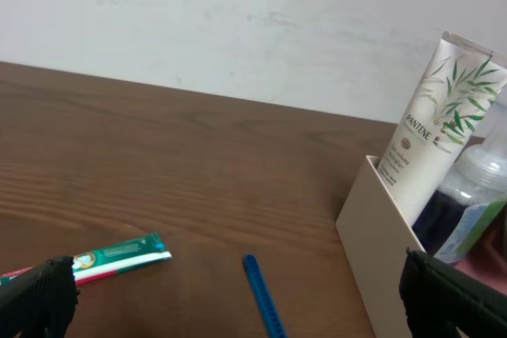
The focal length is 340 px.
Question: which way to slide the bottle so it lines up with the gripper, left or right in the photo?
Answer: Left.

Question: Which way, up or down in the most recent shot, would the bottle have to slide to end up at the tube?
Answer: Up.

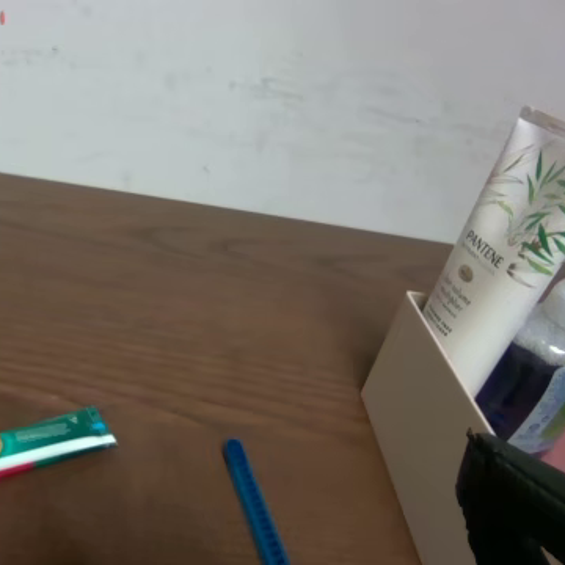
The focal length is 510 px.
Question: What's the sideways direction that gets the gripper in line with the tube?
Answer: Right.

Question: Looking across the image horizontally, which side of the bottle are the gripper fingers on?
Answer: Left.

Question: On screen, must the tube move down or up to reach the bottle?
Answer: Down.

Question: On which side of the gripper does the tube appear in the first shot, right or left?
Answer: Right.

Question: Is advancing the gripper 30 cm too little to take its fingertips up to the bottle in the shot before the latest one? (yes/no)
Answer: No.

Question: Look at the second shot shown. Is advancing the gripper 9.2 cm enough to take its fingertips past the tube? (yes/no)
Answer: No.

